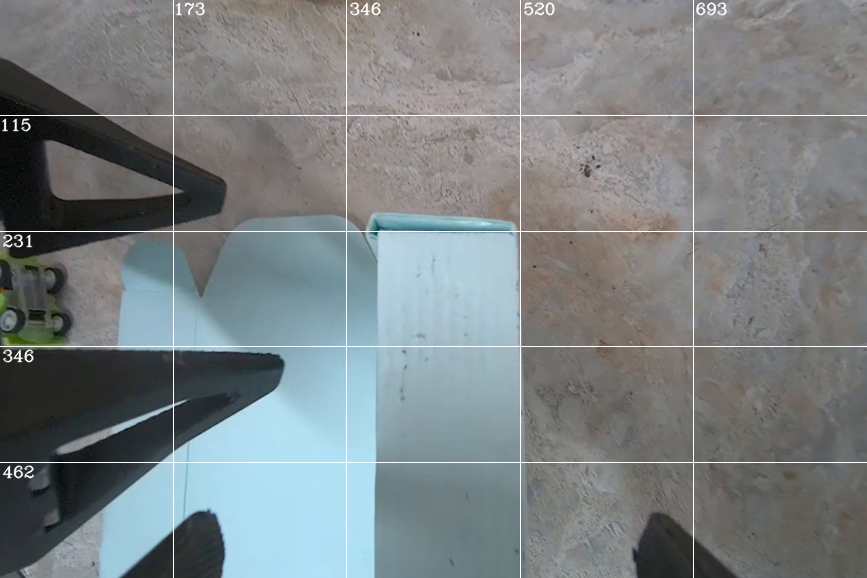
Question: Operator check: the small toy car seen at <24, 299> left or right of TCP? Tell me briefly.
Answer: Going by the photo, left.

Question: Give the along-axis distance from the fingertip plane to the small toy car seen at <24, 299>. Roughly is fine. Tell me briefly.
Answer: Roughly 5in ahead of the tips.

